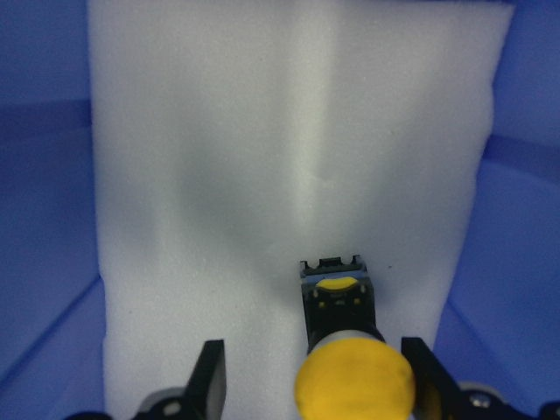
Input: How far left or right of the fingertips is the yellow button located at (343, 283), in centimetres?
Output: Right: 1.3 cm
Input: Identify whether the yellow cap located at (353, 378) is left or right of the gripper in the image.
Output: Right
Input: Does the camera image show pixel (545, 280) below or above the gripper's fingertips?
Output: Above
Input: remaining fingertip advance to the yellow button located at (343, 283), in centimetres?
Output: Approx. 0.5 cm
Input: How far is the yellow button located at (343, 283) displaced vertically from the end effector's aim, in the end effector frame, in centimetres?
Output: Up: 2.8 cm
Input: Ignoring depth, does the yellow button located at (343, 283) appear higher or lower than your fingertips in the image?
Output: Higher
